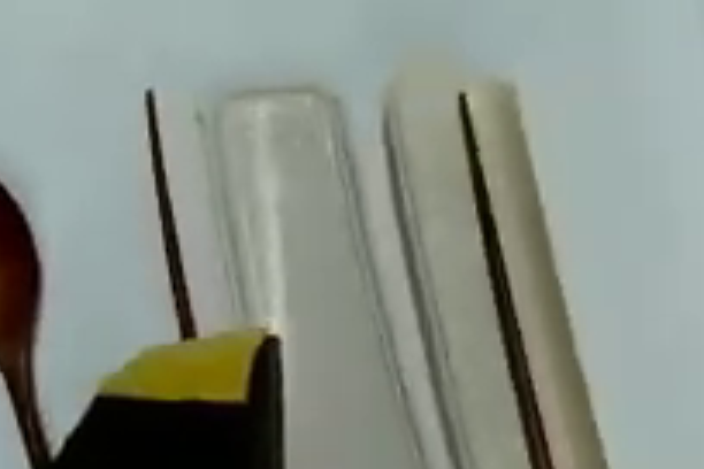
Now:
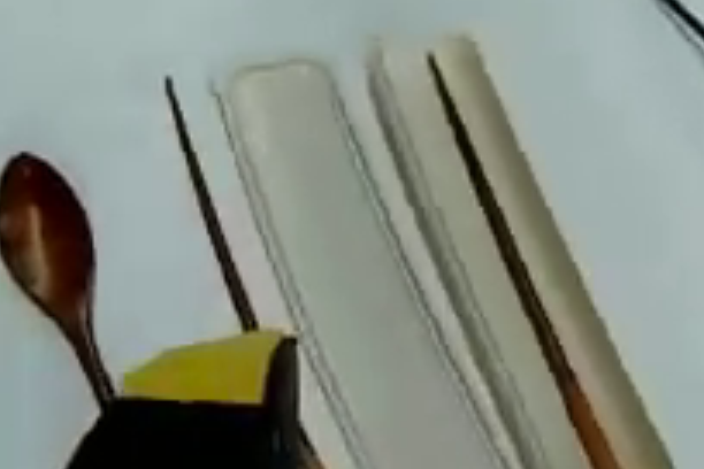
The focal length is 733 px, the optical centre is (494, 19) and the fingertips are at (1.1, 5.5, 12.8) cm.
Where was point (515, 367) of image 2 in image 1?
out of view
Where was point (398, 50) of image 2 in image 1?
[424, 88]
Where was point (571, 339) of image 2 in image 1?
[561, 446]
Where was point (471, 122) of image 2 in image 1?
[494, 183]
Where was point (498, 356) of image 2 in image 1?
[475, 459]
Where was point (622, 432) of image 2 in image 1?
out of view
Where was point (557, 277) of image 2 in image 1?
[558, 375]
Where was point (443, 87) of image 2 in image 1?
[470, 139]
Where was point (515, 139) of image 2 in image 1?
[540, 209]
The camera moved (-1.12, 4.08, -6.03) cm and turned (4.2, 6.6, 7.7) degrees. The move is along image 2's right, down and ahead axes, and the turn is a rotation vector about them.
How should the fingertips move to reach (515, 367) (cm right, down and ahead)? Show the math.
Match in image 1: out of view, so can't triangulate
Depth by eye ≈ 27.3 cm
Right of the camera ≈ 0.9 cm
Down from the camera ≈ 14.1 cm
From the fingertips = (right, down, depth) - fingertips = (0.9, 14.1, 27.3) - (1.1, 5.5, 12.8) = (-0.2, 8.6, 14.5) cm
Between the fingers? no
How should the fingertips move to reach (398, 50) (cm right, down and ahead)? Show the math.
Match in image 1: (424, 88)
Lens distortion: small
Without the rotation = (424, 88) rotated by (-4.2, -6.6, -7.7) degrees = (350, 159)
Disparity in y = 159 - 50 = 109 px
Pixels from centre = 159 - 19 = 140 px
Depth = (focal length × move down - pixels from centre × move ahead) / disparity = (733 × 4.08 - 140 × (-6.03)) / 109 = (2990.64 - (-844.2)) / 109 = 3834.84 / 109 = 35.2 cm
Right of the camera = (x - centre x) × depth / focal length = (398 - 494) × 35.2 / 733 = -4.6 cm
Down from the camera = (y - centre y) × depth / focal length = (50 - 19) × 35.2 / 733 = 1.5 cm
From the fingertips = (right, down, depth) - fingertips = (-4.6, 1.5, 35.2) - (1.1, 5.5, 12.8) = (-5.7, -4.0, 22.4) cm
Between the fingers? no
